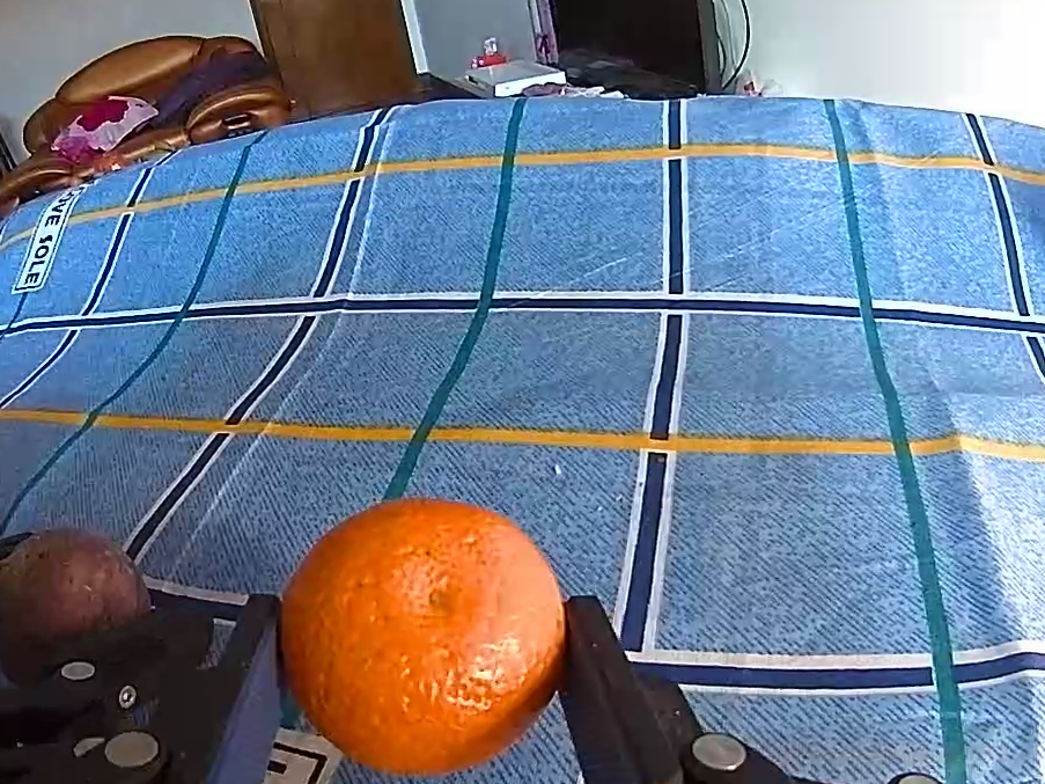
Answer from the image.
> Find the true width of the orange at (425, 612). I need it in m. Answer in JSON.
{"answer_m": 0.043}
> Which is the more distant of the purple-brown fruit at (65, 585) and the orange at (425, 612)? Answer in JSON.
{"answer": "purple-brown fruit"}
